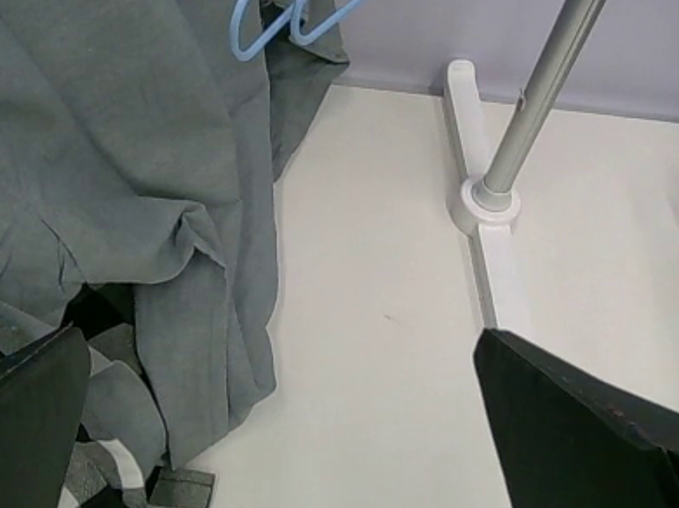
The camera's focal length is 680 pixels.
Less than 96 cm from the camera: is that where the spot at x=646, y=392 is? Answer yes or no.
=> yes
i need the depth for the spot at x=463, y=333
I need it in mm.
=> About 559 mm.
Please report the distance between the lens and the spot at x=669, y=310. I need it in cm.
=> 60.5 cm or so.
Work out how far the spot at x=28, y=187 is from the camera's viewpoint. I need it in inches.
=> About 12.6 in from the camera.
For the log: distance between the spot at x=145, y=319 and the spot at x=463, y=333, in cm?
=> It's about 26.5 cm.
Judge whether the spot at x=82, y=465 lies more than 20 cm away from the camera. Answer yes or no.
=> yes
